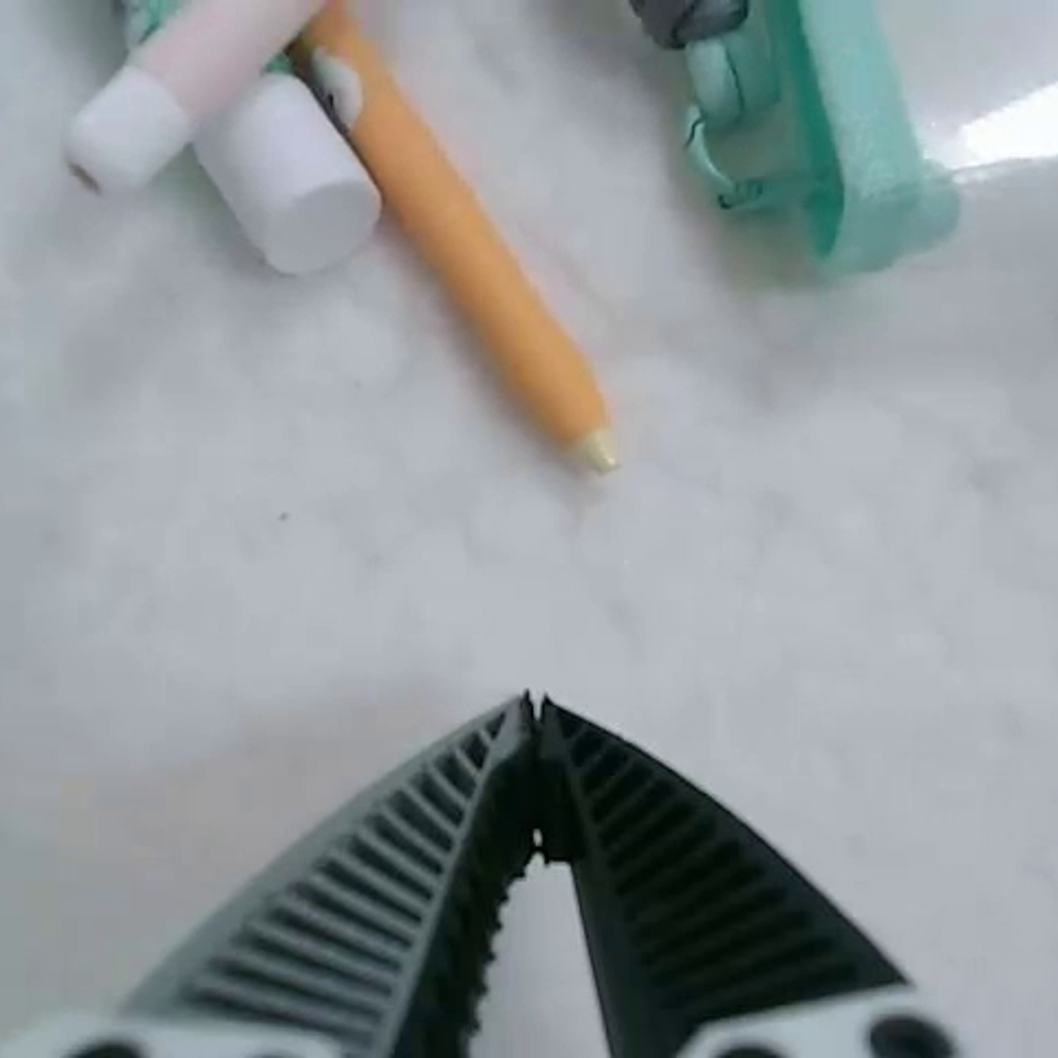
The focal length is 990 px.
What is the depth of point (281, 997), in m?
0.082
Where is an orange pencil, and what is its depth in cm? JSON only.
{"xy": [461, 241], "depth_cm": 15.3}
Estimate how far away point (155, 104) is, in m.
0.134
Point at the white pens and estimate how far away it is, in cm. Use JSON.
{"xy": [214, 133], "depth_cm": 14.8}
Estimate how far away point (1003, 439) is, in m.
0.153
